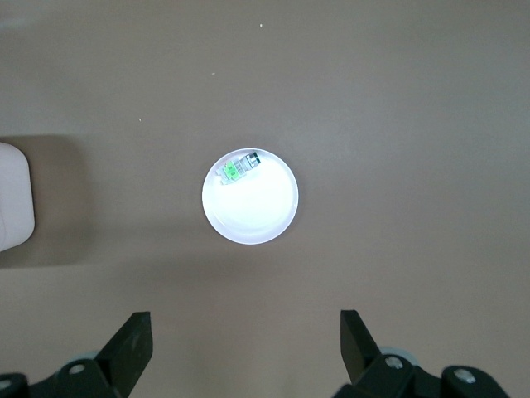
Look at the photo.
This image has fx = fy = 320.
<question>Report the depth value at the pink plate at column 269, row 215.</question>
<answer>around 24.8 inches</answer>
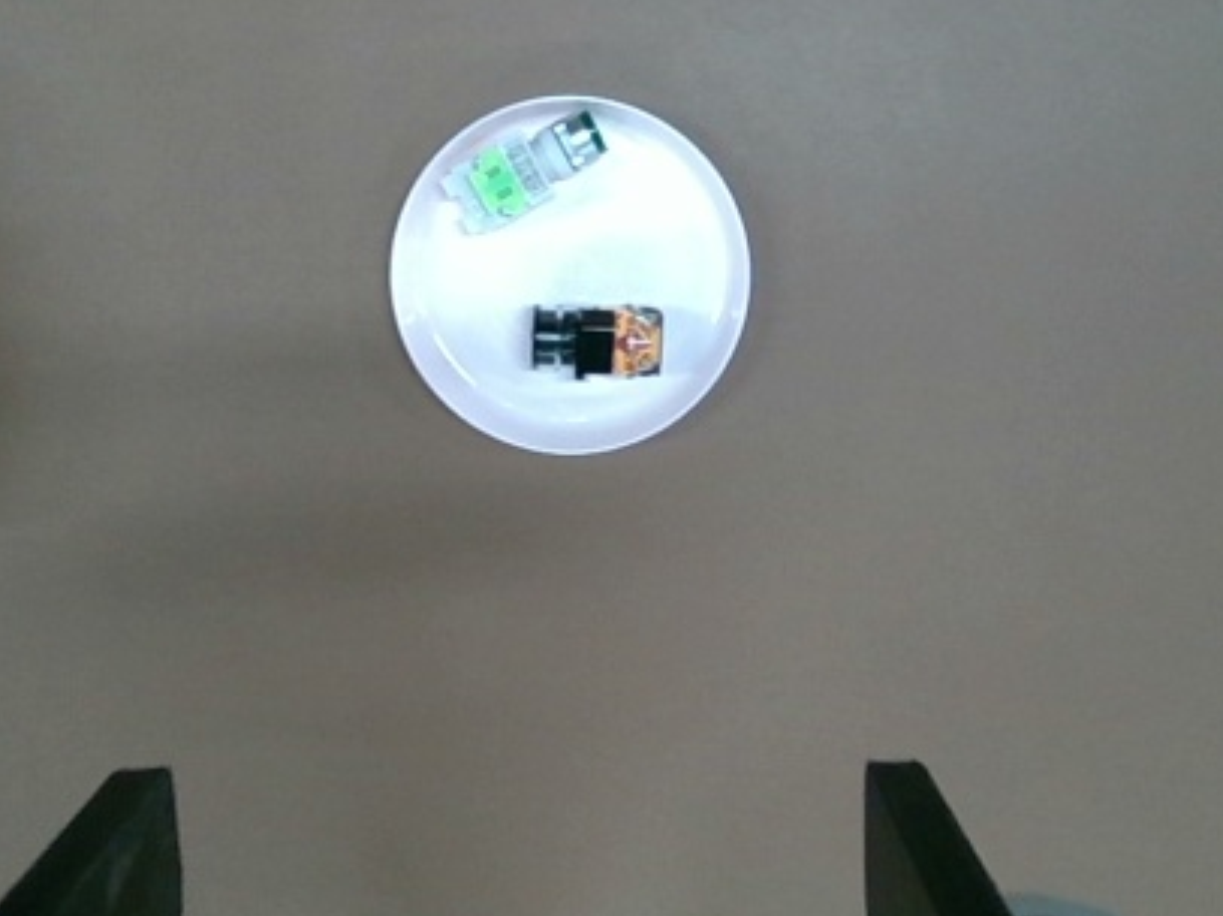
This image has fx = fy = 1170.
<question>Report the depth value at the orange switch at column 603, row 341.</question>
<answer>around 23.4 inches</answer>
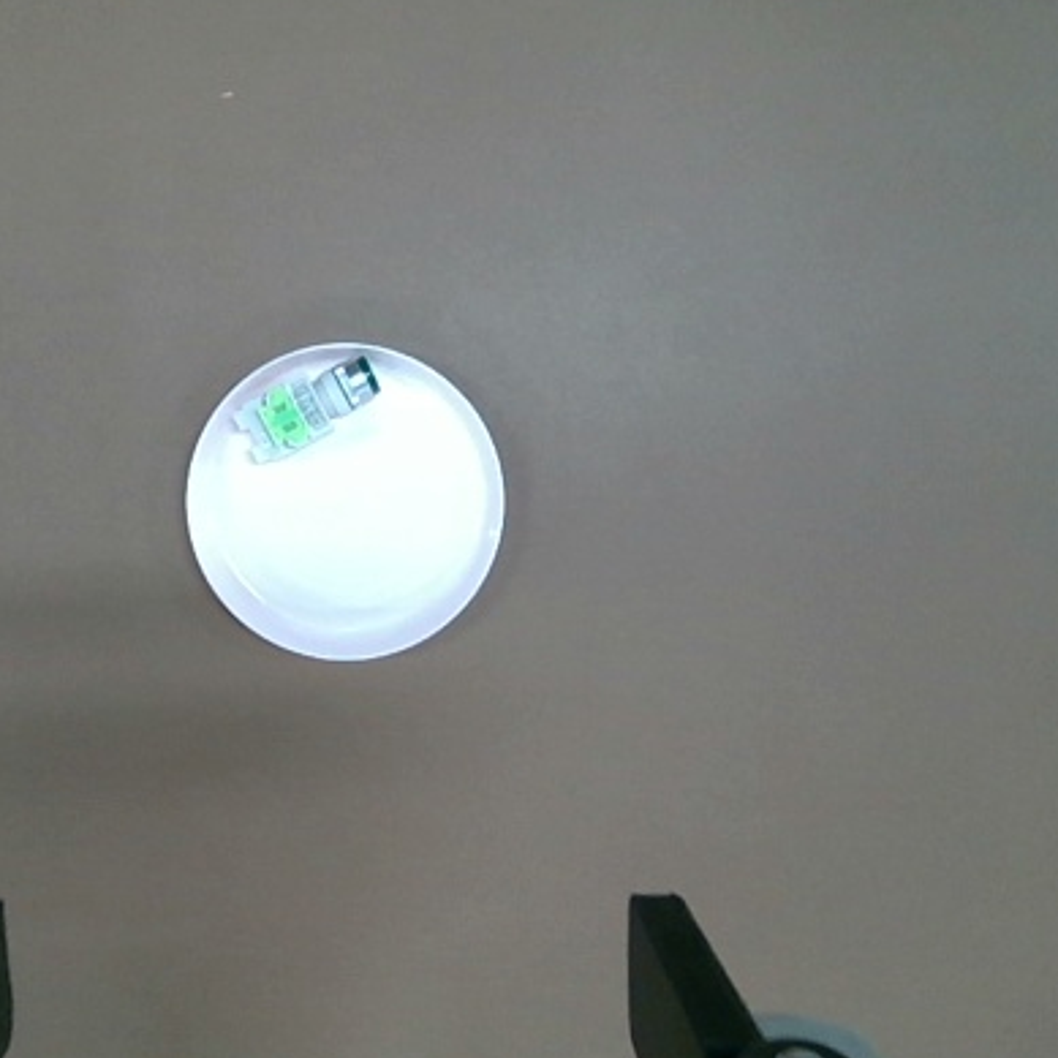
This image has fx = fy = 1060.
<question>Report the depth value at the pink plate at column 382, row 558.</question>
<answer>around 24.7 inches</answer>
